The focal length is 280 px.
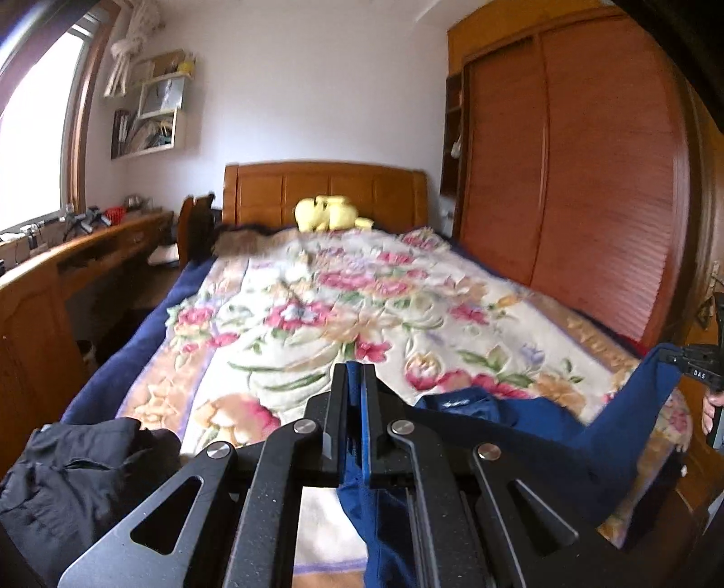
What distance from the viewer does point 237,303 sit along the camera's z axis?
0.816 metres

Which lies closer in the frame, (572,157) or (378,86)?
(572,157)

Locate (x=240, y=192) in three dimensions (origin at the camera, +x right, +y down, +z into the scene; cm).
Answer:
(-75.7, -72.7, 159.9)

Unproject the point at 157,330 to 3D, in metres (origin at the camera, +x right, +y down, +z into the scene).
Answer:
(-0.532, 0.071, 0.605)

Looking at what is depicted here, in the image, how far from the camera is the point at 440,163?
6.243 feet

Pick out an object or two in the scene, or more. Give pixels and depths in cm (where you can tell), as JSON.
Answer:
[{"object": "crumpled black garment", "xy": [77, 471]}, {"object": "wooden headboard", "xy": [325, 190], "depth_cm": 171.7}]

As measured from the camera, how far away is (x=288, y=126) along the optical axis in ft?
5.170

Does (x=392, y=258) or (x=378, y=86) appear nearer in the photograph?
(x=392, y=258)

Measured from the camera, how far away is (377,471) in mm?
63

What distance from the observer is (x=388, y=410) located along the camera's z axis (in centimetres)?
8.8

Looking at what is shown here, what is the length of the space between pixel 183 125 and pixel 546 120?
2.099m

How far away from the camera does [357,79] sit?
1.522m

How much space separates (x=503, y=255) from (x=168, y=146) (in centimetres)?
208.7

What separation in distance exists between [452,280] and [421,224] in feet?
3.227

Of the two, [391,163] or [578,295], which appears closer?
[578,295]

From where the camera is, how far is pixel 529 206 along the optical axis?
1.068 metres

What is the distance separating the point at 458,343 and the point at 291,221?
1388mm

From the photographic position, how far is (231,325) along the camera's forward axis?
0.688 meters
